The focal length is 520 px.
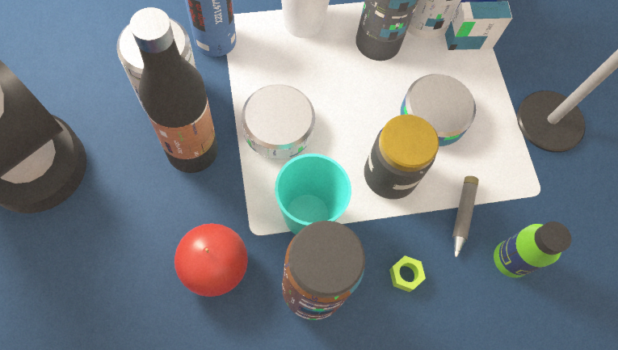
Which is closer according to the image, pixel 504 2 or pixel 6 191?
pixel 6 191

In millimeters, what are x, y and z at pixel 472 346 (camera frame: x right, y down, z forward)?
(174, 182, 552)

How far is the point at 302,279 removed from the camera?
414 mm

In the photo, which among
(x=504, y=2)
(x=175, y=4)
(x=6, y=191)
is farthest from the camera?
(x=175, y=4)

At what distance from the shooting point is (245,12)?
692mm

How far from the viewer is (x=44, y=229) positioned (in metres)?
0.57

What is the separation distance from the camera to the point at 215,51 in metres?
0.65

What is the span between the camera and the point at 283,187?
1.781 ft

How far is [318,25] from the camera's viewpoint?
66.7 centimetres

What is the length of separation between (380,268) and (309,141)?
0.554 ft

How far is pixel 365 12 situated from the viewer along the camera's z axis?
0.62 metres

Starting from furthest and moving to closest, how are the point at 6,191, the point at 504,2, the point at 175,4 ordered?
the point at 175,4 → the point at 504,2 → the point at 6,191

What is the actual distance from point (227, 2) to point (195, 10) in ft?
0.12

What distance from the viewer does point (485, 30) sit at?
65.6cm

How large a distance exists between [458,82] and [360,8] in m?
0.17

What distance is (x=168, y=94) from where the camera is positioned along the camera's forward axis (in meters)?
0.46

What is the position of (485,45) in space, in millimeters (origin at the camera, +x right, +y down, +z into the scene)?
(230, -169, 687)

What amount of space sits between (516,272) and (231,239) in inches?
12.10

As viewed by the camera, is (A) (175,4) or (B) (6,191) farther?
(A) (175,4)

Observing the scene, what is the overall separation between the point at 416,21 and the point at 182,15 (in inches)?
11.91

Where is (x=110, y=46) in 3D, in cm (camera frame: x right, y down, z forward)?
(-25.1, -16.2, 65.9)

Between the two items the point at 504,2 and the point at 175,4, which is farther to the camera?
the point at 175,4

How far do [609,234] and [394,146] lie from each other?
0.966ft
